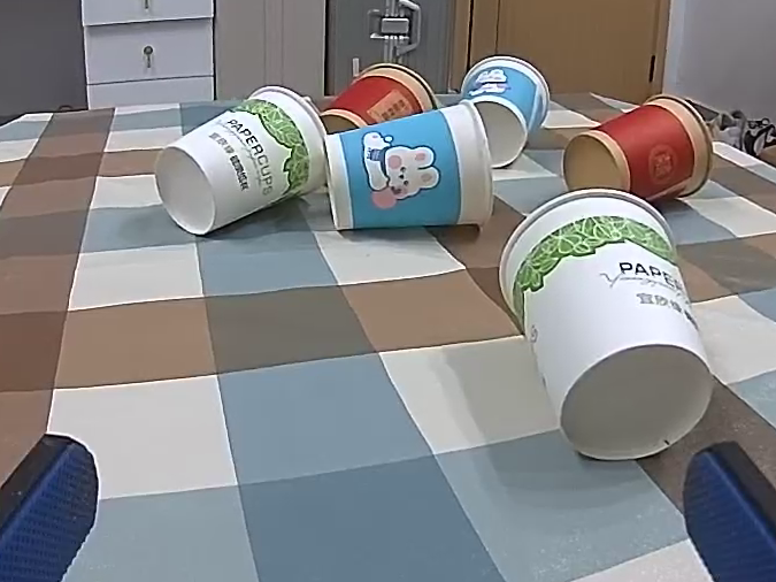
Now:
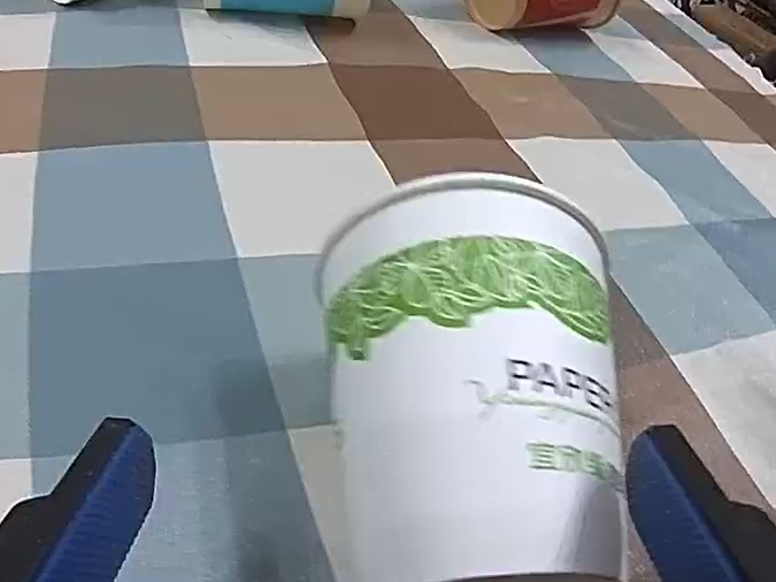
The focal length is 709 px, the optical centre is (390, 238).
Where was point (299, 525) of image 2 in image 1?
out of view
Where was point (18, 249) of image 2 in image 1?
[223, 464]
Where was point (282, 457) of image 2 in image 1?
out of view
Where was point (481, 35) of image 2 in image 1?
hidden
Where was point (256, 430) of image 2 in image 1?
out of view
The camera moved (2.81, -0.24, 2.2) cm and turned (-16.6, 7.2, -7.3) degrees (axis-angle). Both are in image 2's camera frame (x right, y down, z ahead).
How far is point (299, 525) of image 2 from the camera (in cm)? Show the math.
Same point in image 1: out of view, so can't triangulate
Depth ≈ 15.5 cm
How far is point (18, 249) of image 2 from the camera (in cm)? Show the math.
Same point in image 1: (223, 464)
Lens distortion: too large to triangulate
Depth ≈ 19.9 cm
